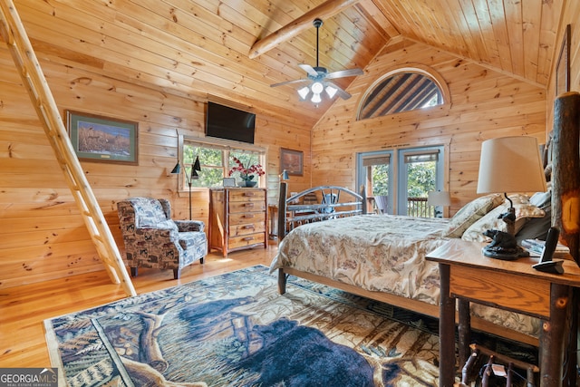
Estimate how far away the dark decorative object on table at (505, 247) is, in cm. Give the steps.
Edge pixels: (482, 249), (528, 254)
Actual size ≈ 21.2 cm
Size in pixels = √((528 - 482)² + (254 - 249)²) = 46 px
Focal length ≈ 260 px
Distance = focal length · actual size / size in pixels = 260 · 21.2 / 46 = 119.8 cm
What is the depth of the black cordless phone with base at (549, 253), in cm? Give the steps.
Edge pixels: (558, 228), (538, 271)
Actual size ≈ 18.8 cm
Size in pixels = √((558 - 538)² + (271 - 228)²) = 47 px
Distance = focal length · actual size / size in pixels = 260 · 18.8 / 47 = 104.0 cm
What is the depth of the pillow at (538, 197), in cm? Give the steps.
Edge pixels: (529, 198), (550, 198)
Actual size ≈ 12.9 cm
Size in pixels = 550 - 529 = 21 px
Distance = focal length · actual size / size in pixels = 260 · 12.9 / 21 = 159.7 cm
